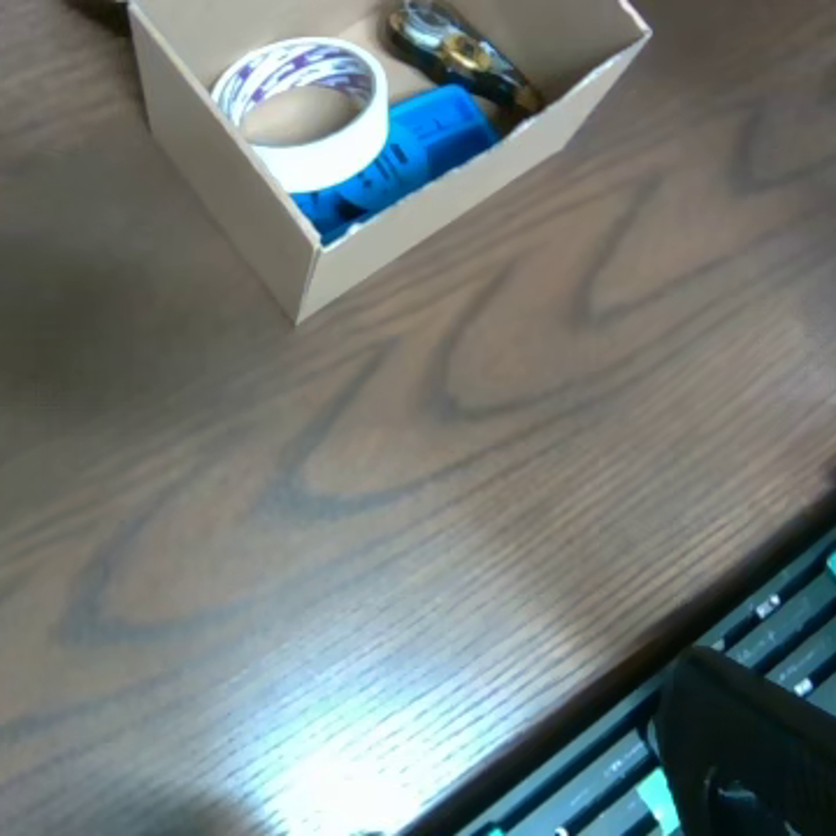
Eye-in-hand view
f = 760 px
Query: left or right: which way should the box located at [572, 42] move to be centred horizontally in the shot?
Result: left
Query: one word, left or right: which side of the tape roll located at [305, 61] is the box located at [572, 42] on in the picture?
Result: right
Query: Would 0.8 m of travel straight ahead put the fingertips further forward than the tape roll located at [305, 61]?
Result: yes
